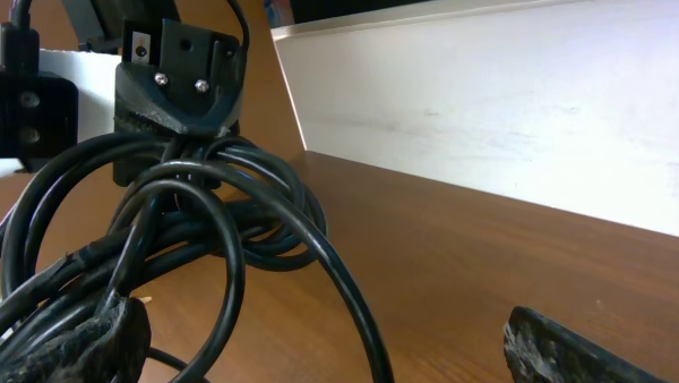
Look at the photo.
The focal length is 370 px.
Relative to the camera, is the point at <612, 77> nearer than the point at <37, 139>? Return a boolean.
false

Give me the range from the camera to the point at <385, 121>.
93.2 cm

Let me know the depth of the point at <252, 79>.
109.8 cm

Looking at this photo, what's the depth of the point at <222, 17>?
94.8 cm

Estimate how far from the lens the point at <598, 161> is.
61.7 cm

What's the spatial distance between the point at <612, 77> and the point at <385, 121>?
48.1 cm

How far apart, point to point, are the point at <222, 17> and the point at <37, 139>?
88.6 cm

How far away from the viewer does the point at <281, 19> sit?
110.9 cm

